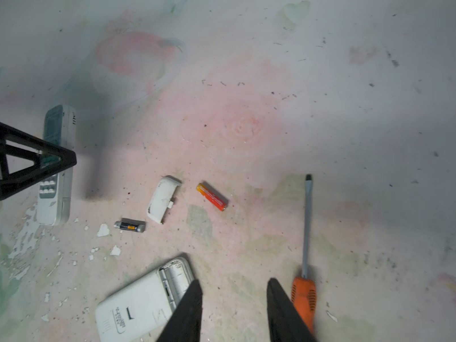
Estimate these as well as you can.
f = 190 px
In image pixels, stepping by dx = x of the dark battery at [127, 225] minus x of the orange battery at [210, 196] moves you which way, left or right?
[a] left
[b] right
[a] left

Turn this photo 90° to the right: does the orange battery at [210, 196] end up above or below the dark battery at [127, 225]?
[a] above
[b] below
[b] below

